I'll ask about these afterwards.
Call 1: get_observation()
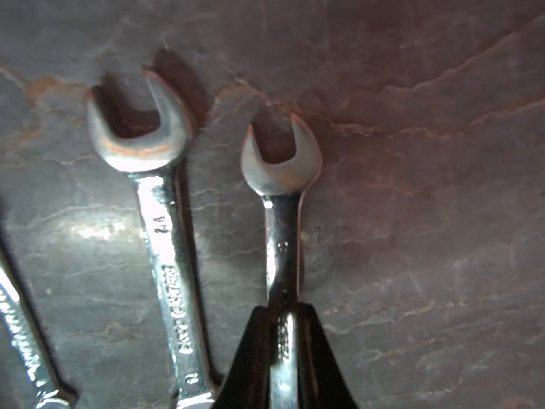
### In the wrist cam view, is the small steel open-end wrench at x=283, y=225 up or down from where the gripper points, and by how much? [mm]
up: 34

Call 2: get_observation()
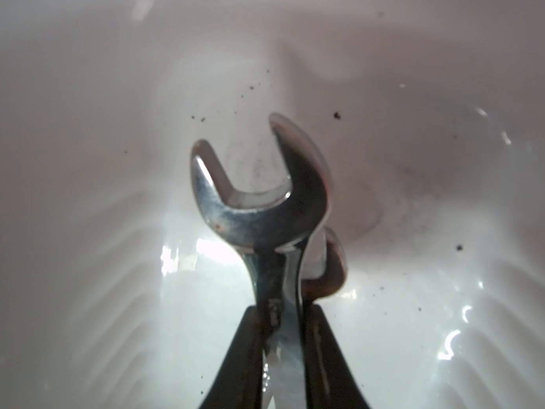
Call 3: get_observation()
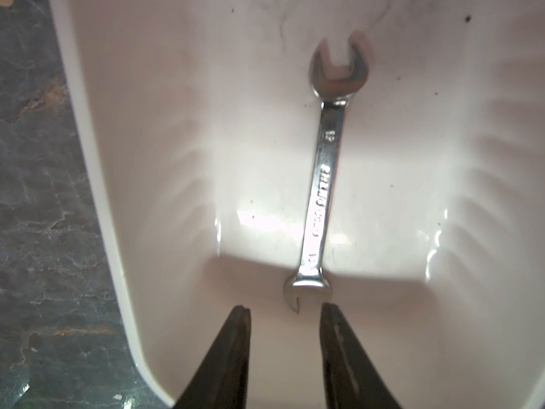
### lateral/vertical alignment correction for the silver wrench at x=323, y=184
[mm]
right: 22, up: 16

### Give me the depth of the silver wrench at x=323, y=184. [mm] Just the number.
148

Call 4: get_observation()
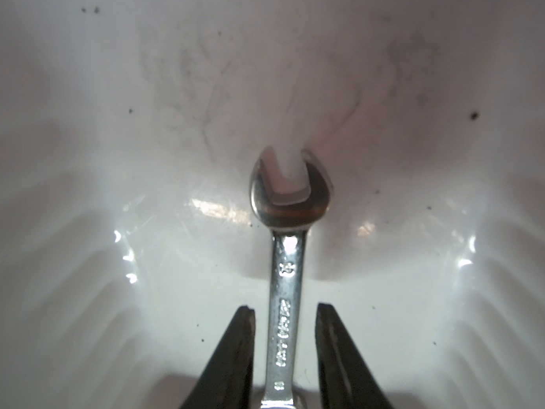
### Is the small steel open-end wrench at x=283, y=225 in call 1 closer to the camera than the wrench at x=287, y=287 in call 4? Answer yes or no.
yes

